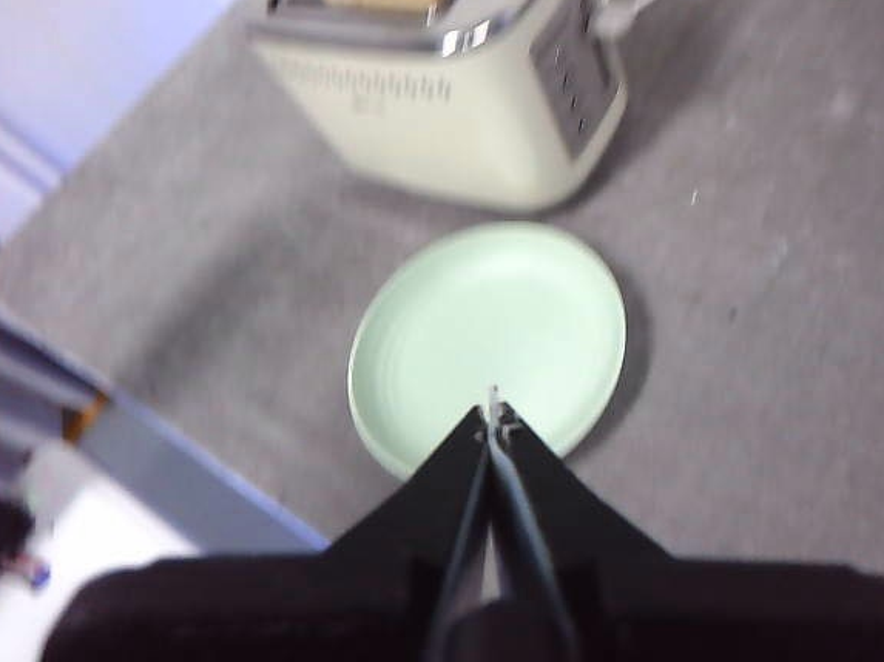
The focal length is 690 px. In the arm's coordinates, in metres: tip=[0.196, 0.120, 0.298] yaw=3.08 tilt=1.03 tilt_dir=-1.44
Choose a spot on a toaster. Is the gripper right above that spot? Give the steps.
Toaster: at (485, 99)
Going straight down, the gripper lands at: (655, 660)
Error right in the picture ≈ -0.051 m
Error up in the picture ≈ 0.288 m
Picture right, in the arm's axes = (cos(yaw), sin(yaw)) = (cos(3.08), sin(3.08)) = (-0.998, 0.062)
Picture up, in the arm's axes = (-sin(yaw), cos(yaw)) = (-0.062, -0.998)
Move = error right × picture right + error up × picture up = -0.051 × (-0.998, 0.062) + 0.288 × (-0.062, -0.998) = (0.033, -0.291) m
Target = tip + move = (0.196, 0.120) + (0.033, -0.291) = (0.229, -0.171) m
Distance to move = √(0.033² + (-0.291)²) = 0.293 m
Lined up (within 0.02 m)? 0.293 ≥ 0.02, so no
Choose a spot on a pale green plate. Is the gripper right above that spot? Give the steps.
Pale green plate: at (508, 306)
Going straight down, the gripper lands at: (655, 660)
Error right in the picture ≈ -0.074 m
Error up in the picture ≈ 0.228 m
Picture right, in the arm's axes = (cos(yaw), sin(yaw)) = (cos(3.08), sin(3.08)) = (-0.998, 0.062)
Picture up, in the arm's axes = (-sin(yaw), cos(yaw)) = (-0.062, -0.998)
Move = error right × picture right + error up × picture up = -0.074 × (-0.998, 0.062) + 0.228 × (-0.062, -0.998) = (0.060, -0.232) m
Target = tip + move = (0.196, 0.120) + (0.060, -0.232) = (0.256, -0.112) m
Distance to move = √(0.060² + (-0.232)²) = 0.240 m
Lined up (within 0.02 m)? 0.240 ≥ 0.02, so no
